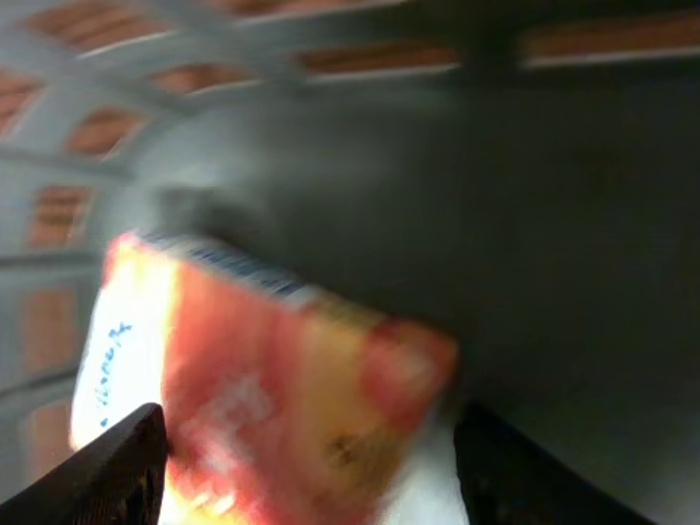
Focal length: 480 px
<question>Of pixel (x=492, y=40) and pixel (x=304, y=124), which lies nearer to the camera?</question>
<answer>Pixel (x=492, y=40)</answer>
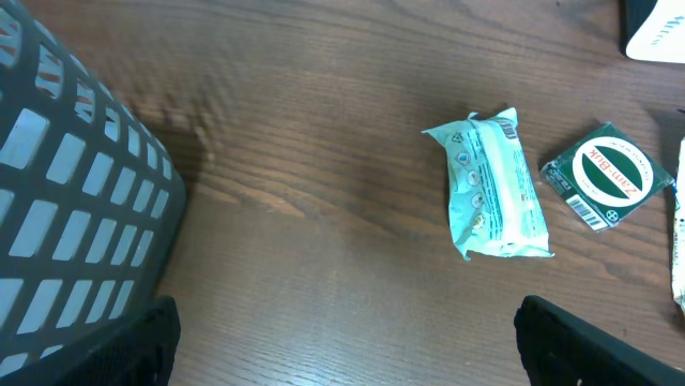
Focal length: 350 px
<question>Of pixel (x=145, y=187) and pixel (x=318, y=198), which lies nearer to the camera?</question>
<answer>Pixel (x=145, y=187)</answer>
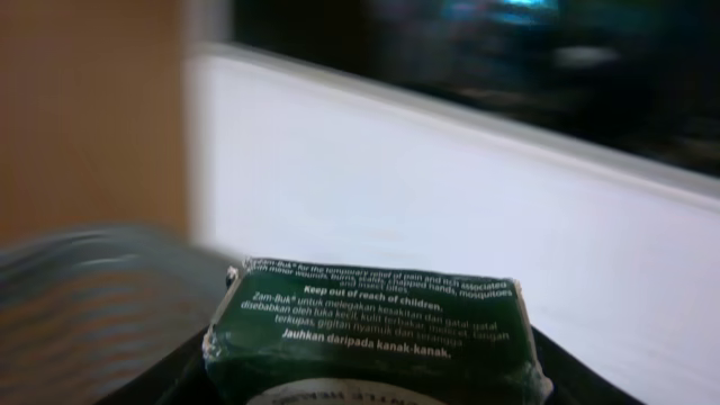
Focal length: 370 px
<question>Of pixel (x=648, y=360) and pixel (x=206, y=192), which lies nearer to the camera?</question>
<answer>Pixel (x=648, y=360)</answer>
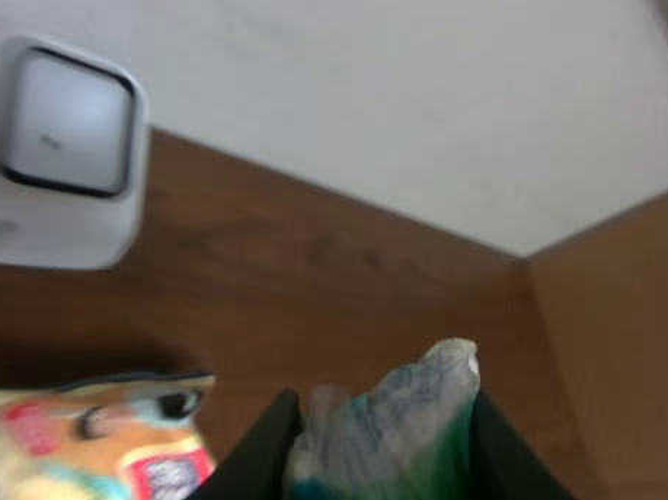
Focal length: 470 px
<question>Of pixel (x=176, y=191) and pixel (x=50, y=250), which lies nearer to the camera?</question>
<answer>Pixel (x=50, y=250)</answer>
